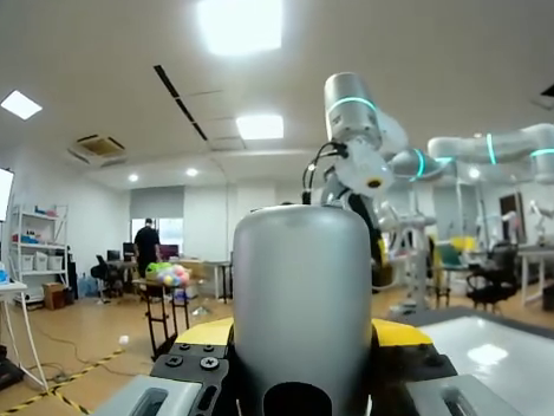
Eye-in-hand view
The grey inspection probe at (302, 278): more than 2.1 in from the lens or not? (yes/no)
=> Yes
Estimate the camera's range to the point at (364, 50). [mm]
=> I'd say 1804 mm.
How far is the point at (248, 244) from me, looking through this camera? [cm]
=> Roughly 8.1 cm.
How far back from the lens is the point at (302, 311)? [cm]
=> Close to 7.1 cm.
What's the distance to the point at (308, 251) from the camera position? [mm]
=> 74 mm or so.
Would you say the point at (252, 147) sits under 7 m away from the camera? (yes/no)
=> Yes
